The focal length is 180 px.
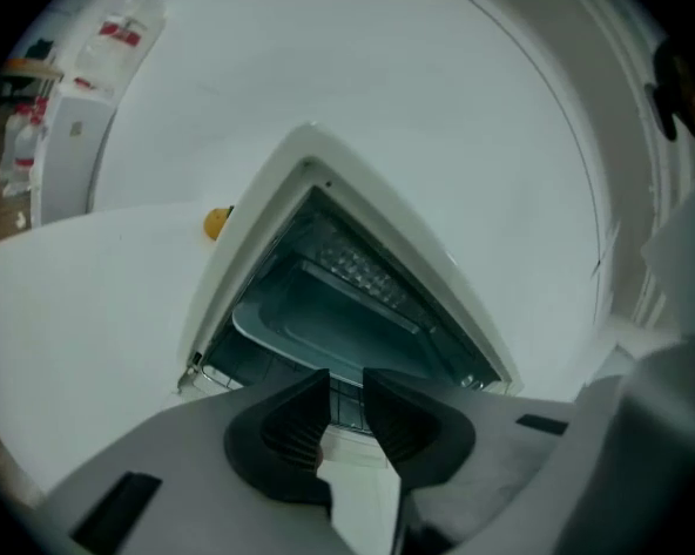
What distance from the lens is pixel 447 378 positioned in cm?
24.2

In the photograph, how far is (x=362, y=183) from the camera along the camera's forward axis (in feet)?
0.28

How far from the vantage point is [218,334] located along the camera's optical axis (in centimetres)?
15.4

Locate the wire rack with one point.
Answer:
[342,398]

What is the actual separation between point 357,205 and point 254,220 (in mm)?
58

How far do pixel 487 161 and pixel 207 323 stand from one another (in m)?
0.77

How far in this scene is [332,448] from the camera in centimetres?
17.8

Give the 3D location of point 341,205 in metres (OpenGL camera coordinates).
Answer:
(-0.004, 0.042, -0.100)

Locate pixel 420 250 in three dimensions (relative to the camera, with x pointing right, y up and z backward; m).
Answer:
(0.043, 0.016, -0.100)

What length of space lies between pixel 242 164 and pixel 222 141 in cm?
10.8

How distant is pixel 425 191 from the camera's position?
465mm

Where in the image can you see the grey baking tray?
[326,325]

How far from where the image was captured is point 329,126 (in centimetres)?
39.3

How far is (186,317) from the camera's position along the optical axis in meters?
0.11

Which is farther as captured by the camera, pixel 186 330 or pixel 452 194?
pixel 452 194

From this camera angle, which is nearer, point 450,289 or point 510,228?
point 450,289

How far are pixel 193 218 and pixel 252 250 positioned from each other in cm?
44.7

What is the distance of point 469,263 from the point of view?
0.55 meters

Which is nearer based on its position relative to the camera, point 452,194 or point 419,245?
point 419,245
